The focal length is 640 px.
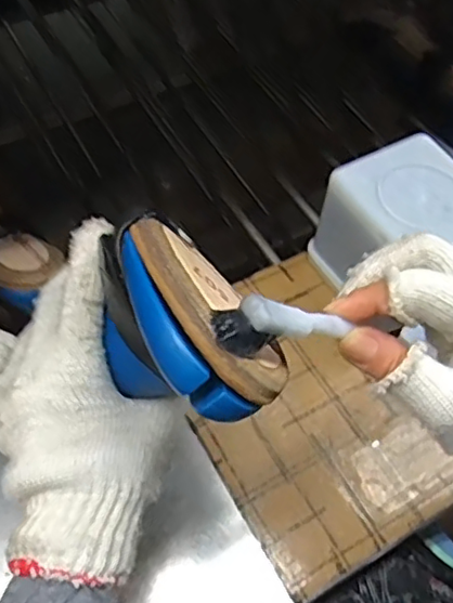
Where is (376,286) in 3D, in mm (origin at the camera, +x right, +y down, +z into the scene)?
(66, -7, 278)

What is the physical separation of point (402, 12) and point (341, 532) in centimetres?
63.8

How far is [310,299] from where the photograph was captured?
0.537 m

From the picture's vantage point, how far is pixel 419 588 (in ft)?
1.508

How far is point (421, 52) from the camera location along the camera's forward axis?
2.421ft

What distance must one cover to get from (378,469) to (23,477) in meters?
0.260

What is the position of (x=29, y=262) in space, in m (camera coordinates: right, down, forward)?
(-0.162, -0.032, 0.532)

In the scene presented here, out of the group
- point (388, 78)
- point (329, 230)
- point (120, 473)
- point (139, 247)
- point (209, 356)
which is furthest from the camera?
point (388, 78)

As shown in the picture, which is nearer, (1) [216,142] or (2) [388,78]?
(2) [388,78]

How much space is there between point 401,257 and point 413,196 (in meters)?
0.195

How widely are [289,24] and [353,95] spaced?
4.95 inches

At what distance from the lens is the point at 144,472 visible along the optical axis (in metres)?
0.318

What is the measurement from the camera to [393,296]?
10.59 inches

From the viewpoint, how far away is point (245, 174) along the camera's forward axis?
103.7 centimetres

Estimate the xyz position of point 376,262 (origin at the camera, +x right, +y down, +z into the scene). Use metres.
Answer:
(0.069, -0.018, 0.294)

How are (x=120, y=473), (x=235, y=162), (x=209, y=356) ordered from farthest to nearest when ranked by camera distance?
(x=235, y=162) → (x=120, y=473) → (x=209, y=356)

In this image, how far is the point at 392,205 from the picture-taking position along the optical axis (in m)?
0.460

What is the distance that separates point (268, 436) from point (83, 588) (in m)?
0.203

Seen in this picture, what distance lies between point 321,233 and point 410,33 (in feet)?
1.211

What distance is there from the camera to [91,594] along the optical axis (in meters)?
0.292

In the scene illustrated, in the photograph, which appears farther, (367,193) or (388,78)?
(388,78)

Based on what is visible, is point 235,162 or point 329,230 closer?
point 329,230

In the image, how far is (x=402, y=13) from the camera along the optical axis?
2.572 feet
